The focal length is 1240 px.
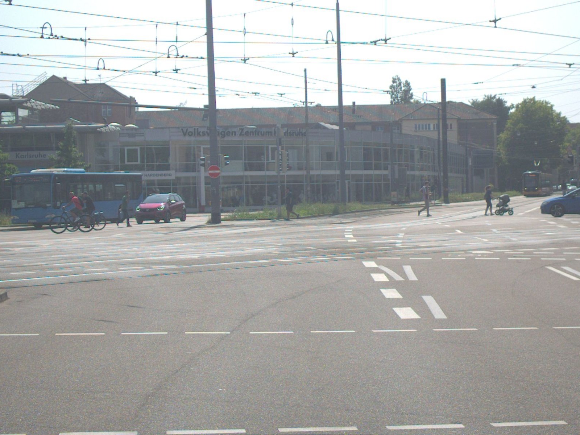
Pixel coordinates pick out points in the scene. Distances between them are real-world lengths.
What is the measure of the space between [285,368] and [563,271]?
1315 cm

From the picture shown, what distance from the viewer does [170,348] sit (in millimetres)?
12459

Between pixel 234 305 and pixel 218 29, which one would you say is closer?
pixel 234 305

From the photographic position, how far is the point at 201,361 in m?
11.6

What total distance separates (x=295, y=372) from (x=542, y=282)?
11.0m

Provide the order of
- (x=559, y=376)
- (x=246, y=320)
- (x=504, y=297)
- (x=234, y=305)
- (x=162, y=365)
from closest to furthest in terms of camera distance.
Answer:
1. (x=559, y=376)
2. (x=162, y=365)
3. (x=246, y=320)
4. (x=234, y=305)
5. (x=504, y=297)

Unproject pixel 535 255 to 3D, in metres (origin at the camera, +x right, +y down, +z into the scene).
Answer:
(5.37, 0.83, 27.16)

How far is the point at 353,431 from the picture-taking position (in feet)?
26.4

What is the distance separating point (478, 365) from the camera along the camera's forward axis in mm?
11274

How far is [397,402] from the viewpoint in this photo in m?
9.17

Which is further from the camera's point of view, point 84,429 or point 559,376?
point 559,376

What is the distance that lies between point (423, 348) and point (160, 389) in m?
3.72

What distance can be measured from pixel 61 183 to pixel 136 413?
55.9 m

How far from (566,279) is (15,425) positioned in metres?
14.9

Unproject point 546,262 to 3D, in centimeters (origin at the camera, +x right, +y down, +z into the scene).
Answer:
(521, 92, 2516)

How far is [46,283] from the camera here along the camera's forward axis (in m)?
21.0

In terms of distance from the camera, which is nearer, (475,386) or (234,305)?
(475,386)

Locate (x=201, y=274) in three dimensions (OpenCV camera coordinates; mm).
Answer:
(-1631, 1036, 22774)

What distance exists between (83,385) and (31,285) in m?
11.1

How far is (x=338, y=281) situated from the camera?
21.3 m

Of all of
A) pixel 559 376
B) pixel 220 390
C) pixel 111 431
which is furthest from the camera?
pixel 559 376

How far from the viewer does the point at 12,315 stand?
15797 millimetres

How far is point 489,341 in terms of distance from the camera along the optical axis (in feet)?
43.3
